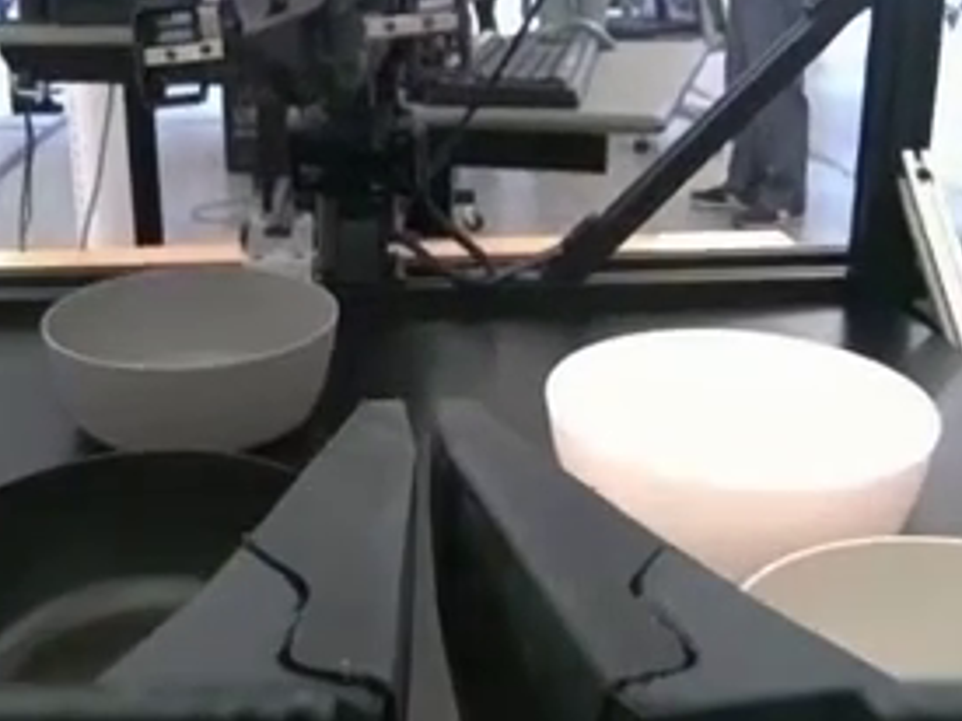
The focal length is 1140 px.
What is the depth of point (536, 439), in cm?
58.8
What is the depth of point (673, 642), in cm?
6.2
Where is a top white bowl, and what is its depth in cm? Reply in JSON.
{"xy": [750, 439], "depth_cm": 52.5}
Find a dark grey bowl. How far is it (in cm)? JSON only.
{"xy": [197, 320], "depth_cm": 69.0}
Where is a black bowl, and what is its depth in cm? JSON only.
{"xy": [57, 568], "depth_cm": 44.9}
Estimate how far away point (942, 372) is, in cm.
64.1
